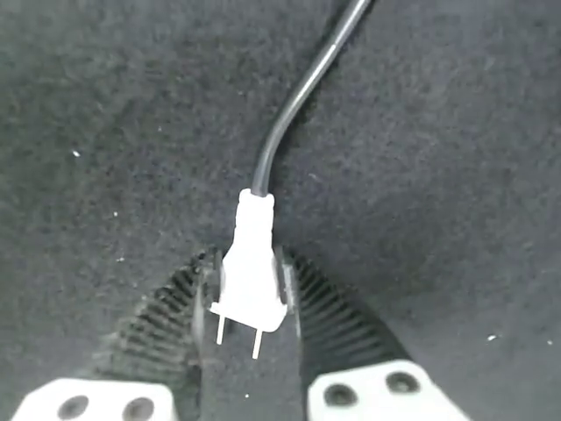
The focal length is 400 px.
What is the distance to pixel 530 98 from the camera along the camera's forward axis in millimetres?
99

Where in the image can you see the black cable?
[302, 92]

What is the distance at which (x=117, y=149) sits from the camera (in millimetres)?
108

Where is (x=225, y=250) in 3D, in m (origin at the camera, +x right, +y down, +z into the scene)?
(-0.015, 0.014, 0.119)

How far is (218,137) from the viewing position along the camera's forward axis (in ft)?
0.347

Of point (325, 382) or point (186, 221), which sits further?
point (186, 221)

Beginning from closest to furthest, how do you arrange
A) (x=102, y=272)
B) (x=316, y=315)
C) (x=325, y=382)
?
(x=325, y=382)
(x=316, y=315)
(x=102, y=272)

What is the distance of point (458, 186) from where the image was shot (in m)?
0.110

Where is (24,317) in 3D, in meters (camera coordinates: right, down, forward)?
(-0.084, 0.038, 0.134)

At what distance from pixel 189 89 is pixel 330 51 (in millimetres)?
36

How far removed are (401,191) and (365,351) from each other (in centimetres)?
4.5

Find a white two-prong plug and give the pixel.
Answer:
(251, 284)

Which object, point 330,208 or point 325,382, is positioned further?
point 330,208

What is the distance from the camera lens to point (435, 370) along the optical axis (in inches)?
5.42

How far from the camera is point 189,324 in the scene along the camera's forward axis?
3.73 inches

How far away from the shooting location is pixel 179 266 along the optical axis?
12.4cm

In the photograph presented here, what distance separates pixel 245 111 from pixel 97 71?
0.125 feet

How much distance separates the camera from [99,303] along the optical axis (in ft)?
0.428

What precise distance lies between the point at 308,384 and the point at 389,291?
5.3 centimetres
